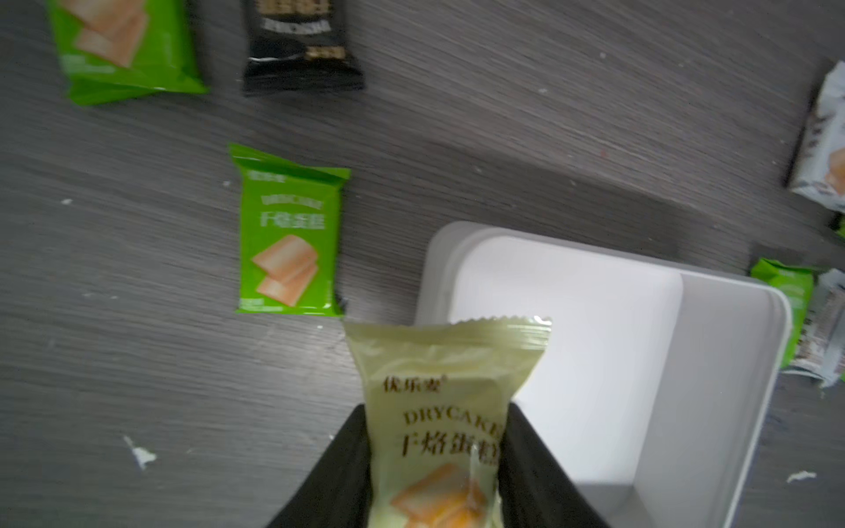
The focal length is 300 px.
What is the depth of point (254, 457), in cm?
16.9
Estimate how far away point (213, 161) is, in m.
0.146
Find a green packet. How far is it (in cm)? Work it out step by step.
Pixel: (292, 195)
Edge pixels: (241, 228), (338, 232)
Apparent span = √((338 - 241)² + (232 - 228)²) = 97 px
Physical span ≈ 4.5 cm
Distance = focal length · physical span / apparent span = 300 · 4.5 / 97 = 13.9 cm
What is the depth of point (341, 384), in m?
0.172
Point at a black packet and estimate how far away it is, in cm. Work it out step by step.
Pixel: (300, 57)
Edge pixels: (249, 47), (347, 46)
Apparent span = √((347 - 249)² + (47 - 46)²) = 98 px
Physical span ≈ 4.3 cm
Distance = focal length · physical span / apparent span = 300 · 4.3 / 98 = 13.2 cm
